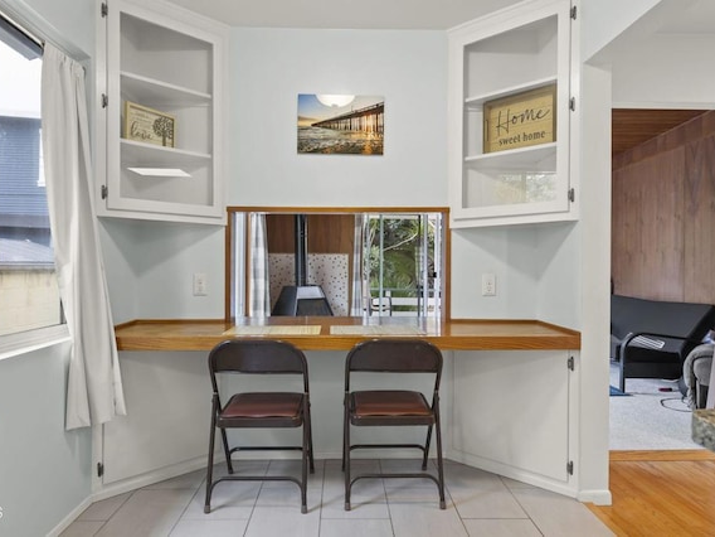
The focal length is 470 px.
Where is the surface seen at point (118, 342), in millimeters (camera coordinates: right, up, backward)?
(-1108, -342, -2147)

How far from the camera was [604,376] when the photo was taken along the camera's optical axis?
2226mm

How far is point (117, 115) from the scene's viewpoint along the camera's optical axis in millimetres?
2250

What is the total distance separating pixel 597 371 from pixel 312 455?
1.52m

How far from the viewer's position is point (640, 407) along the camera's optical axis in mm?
3707

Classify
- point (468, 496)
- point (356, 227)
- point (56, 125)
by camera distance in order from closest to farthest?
point (56, 125), point (468, 496), point (356, 227)

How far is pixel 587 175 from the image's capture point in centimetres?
221

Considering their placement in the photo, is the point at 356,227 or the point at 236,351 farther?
the point at 356,227

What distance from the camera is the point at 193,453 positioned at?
252cm

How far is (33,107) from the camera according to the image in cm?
184

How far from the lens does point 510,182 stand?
253 centimetres

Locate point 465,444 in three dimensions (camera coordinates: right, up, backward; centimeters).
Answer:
(61, -99, -264)

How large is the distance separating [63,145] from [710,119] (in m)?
4.90

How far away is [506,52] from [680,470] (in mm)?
2497

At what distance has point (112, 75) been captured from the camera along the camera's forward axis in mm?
2224

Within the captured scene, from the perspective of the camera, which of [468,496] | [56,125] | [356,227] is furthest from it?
[356,227]

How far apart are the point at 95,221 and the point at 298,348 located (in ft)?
3.47

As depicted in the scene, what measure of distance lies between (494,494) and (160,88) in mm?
2654

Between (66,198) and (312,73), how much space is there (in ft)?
4.75

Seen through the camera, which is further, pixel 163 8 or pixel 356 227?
pixel 356 227

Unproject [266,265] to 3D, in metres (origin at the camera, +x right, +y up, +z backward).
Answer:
(-0.57, 0.02, -2.90)

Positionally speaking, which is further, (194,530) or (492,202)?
(492,202)

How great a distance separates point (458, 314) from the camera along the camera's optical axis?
2706 mm
